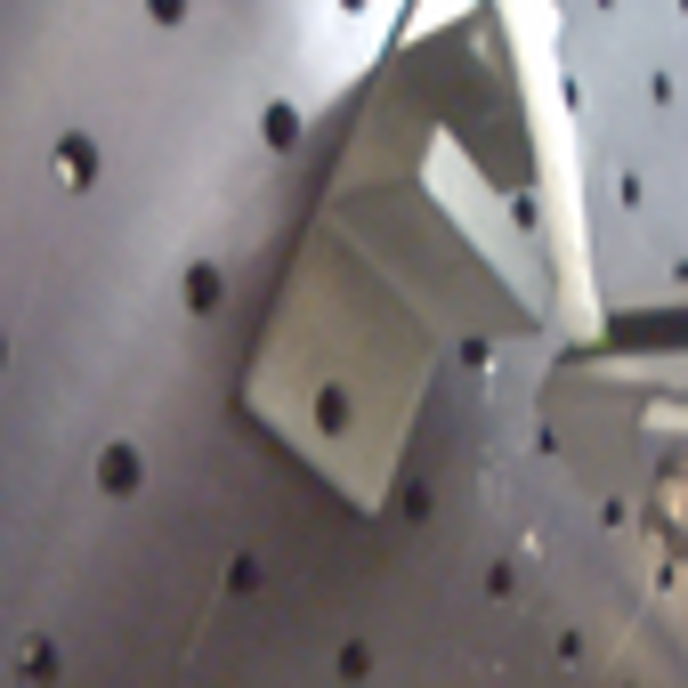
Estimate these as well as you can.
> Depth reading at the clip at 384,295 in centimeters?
around 14.8 cm
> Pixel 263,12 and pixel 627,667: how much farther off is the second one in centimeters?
around 4.9 cm
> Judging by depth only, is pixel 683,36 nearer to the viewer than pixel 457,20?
no
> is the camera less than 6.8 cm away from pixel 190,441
no
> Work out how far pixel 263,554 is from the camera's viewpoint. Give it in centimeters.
around 13.9 cm
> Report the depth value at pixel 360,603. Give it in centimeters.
around 14.9 cm
